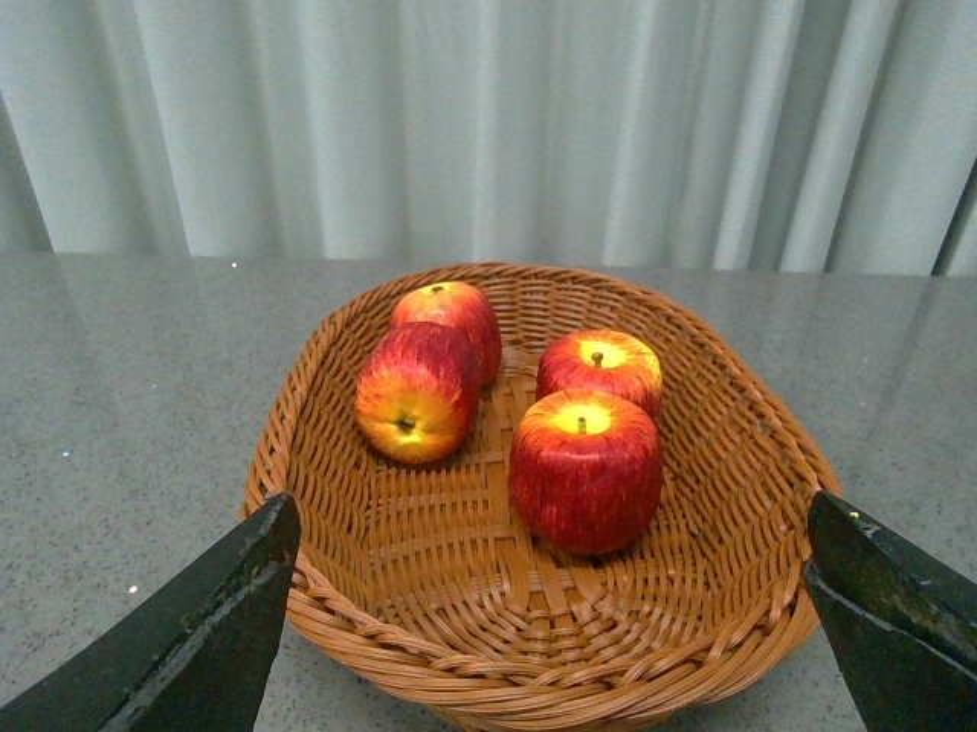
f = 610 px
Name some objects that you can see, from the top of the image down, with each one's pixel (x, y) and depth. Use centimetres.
- white curtain: [789, 134]; 60.7 cm
- red apple: [460, 305]; 36.2 cm
- red apple: [606, 360]; 31.3 cm
- red apple: [417, 398]; 30.1 cm
- red apple: [585, 473]; 24.2 cm
- brown wicker basket: [425, 584]; 25.8 cm

